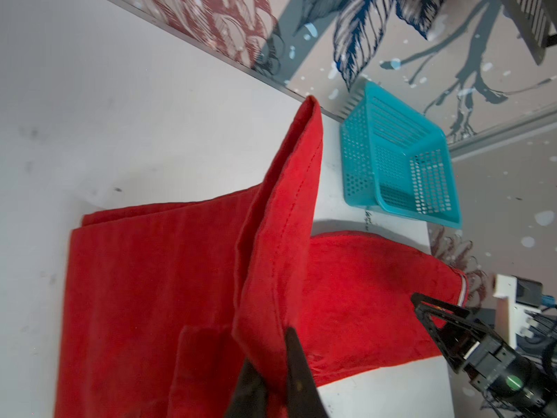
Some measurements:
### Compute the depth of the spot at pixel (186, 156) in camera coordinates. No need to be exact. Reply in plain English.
The camera sees the spot at pixel (186, 156) at a depth of 14 inches.

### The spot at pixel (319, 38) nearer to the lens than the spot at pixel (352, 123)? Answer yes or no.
yes

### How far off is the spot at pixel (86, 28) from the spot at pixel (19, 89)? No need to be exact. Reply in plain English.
The spot at pixel (19, 89) and the spot at pixel (86, 28) sit about 5 inches from each other.

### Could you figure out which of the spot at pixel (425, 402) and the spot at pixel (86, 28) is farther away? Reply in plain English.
Of the spot at pixel (425, 402) and the spot at pixel (86, 28), the one farther from the camera is the spot at pixel (425, 402).

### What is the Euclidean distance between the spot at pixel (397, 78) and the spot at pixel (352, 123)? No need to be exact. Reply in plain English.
The segment joining the spot at pixel (397, 78) and the spot at pixel (352, 123) has a length of 5 inches.

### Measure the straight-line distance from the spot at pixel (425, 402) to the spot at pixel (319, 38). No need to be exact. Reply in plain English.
Between the spot at pixel (425, 402) and the spot at pixel (319, 38), the distance is 30 inches.

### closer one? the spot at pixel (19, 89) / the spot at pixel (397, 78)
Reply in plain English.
In the comparison between the spot at pixel (19, 89) and the spot at pixel (397, 78), the closer to the camera is the spot at pixel (19, 89).

